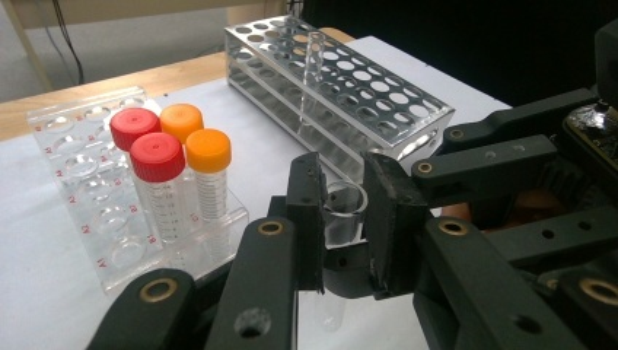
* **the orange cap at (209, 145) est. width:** 1.9 centimetres.
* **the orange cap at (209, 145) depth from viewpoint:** 14.6 centimetres.
